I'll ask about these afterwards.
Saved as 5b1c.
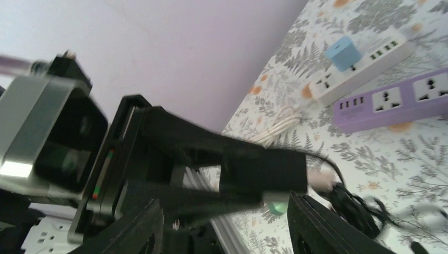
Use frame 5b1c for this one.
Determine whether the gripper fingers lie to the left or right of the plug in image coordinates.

left

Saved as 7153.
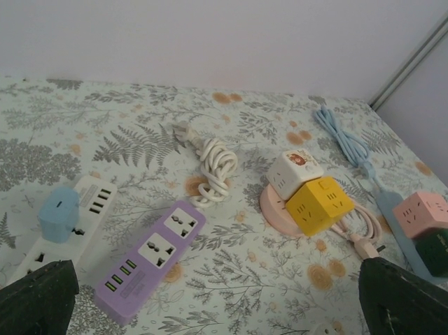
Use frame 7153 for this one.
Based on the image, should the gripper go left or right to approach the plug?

left

